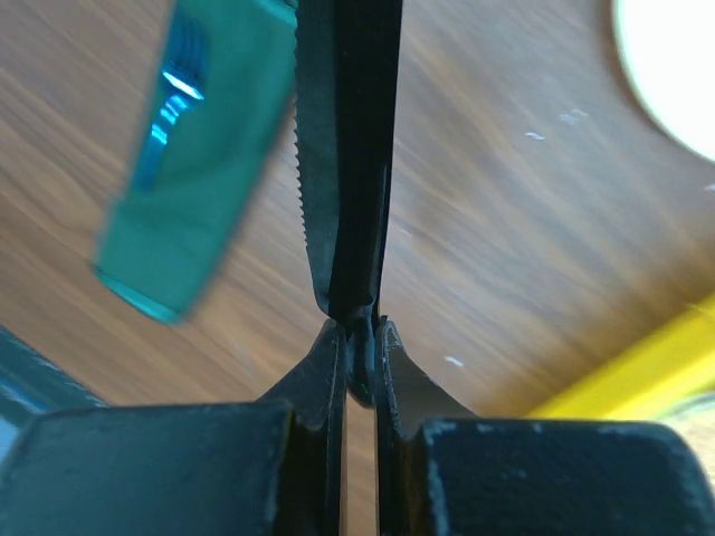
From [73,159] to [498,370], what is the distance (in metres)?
0.357

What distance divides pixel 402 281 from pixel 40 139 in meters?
0.291

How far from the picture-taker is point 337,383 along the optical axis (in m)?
0.091

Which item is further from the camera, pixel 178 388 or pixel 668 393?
pixel 178 388

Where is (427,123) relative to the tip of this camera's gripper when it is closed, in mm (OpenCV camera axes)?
(39, -111, 118)

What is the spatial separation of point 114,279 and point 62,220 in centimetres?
7.4

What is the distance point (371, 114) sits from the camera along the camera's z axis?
0.274ft

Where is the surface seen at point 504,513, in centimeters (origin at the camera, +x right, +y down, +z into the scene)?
(0.9, 1.6, 2.9)

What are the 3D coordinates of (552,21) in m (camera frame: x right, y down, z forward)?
(0.100, -0.137, 0.234)

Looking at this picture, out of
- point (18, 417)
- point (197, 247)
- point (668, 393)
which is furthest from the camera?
point (18, 417)

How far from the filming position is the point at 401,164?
28.1 cm

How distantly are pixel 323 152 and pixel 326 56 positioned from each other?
18 millimetres

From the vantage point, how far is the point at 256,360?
0.370m

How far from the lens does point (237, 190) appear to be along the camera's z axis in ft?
0.963

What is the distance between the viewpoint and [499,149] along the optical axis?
0.265m

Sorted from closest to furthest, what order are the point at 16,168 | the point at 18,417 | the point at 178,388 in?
the point at 16,168 < the point at 178,388 < the point at 18,417

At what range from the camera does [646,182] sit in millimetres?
256

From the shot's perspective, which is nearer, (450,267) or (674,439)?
(674,439)

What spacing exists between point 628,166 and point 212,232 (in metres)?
0.268

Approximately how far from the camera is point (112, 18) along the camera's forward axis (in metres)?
0.280

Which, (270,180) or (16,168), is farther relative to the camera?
(16,168)

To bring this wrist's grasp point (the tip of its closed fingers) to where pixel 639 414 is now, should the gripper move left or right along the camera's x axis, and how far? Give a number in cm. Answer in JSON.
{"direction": "right", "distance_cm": 2.2}

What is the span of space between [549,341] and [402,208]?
5.52 inches

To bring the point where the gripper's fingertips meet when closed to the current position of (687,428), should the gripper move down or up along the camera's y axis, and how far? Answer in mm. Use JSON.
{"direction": "down", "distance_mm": 78}

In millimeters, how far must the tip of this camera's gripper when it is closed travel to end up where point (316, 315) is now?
194

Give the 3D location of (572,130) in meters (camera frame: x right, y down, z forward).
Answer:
(0.120, -0.084, 0.253)

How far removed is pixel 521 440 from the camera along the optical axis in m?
0.032
